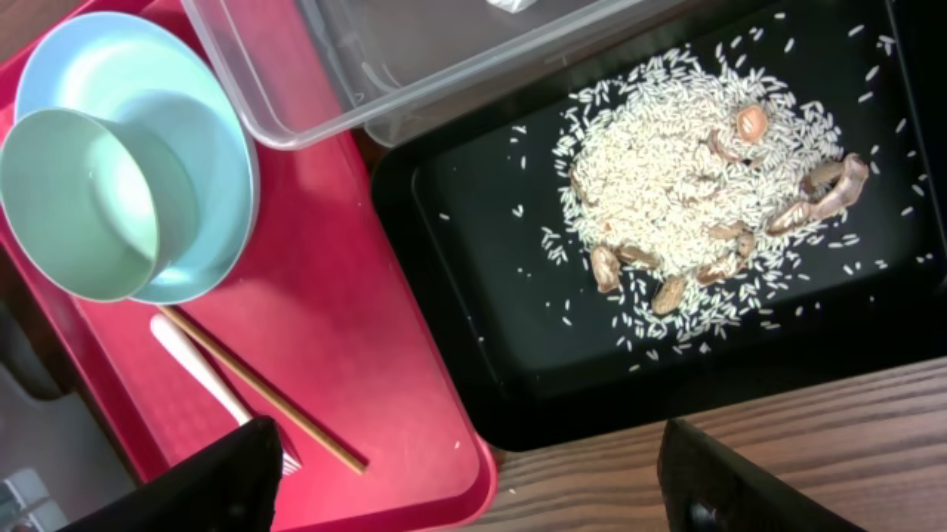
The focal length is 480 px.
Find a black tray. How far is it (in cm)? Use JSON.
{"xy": [551, 390], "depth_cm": 30.4}
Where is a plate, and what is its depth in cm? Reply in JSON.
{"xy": [113, 68], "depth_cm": 30.3}
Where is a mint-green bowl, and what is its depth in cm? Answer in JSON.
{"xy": [96, 191], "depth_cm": 33.6}
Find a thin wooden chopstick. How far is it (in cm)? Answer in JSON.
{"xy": [175, 316], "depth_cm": 35.0}
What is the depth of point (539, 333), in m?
0.29
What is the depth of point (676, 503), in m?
0.09
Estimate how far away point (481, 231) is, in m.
0.29
